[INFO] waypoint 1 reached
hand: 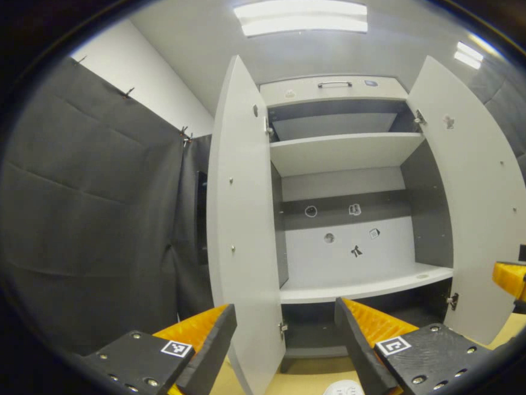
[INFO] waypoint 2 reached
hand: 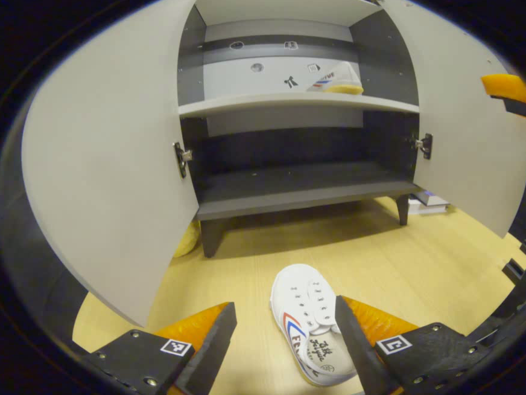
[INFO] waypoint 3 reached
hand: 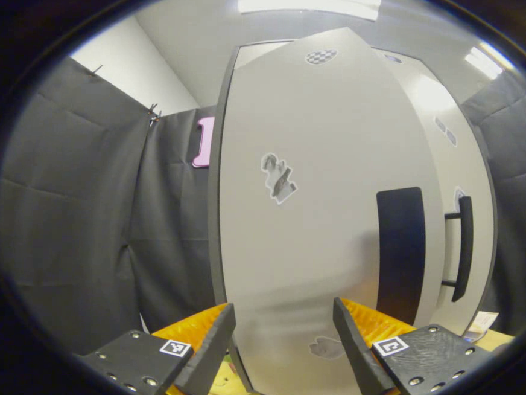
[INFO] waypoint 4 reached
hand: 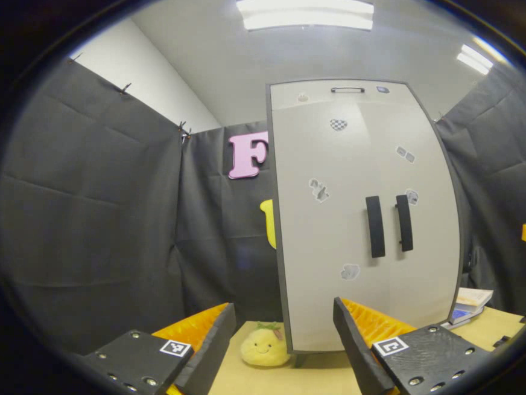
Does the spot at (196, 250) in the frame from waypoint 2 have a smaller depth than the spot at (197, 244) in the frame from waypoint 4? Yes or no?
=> yes
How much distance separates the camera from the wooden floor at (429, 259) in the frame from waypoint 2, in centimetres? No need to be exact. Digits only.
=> 26
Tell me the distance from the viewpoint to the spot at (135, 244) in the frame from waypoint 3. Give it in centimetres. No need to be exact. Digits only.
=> 83
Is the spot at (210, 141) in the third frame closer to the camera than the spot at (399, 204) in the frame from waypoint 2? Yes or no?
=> no
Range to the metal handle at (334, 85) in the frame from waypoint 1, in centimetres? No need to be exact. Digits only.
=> 59
